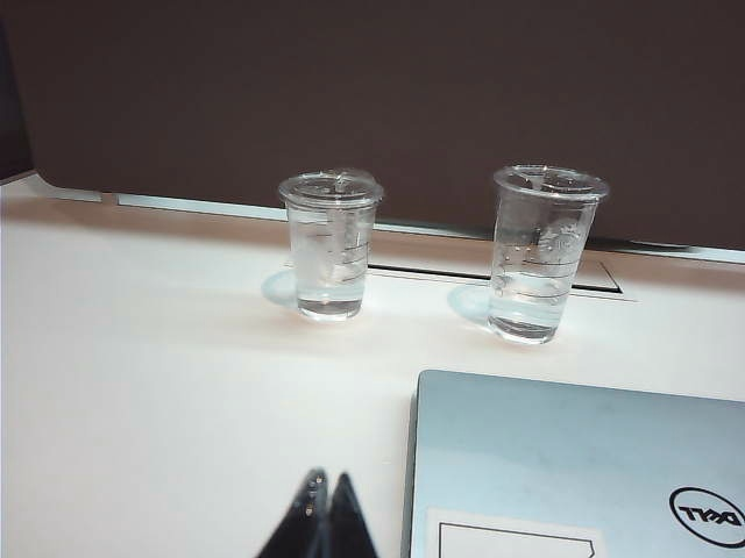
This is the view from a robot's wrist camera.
What three-part shift, in the hand's frame, reaches the round Dell logo @ (707, 514)? In inches, please.
=> 7.4in to the right, 6.9in down, 5.1in forward
How far across, left or right, is the laptop @ (531, 467) from the jaws? In inches, please.
=> 3.8in to the right
Check: the cup @ (547, 206) lies to the left of the end effector? (Y/N)
=> N
How far in front of the tool tip does the laptop @ (531, 467) sit along the gripper's pointing direction, ignoring sideways offset? In inches, please.
=> approximately 6.3in
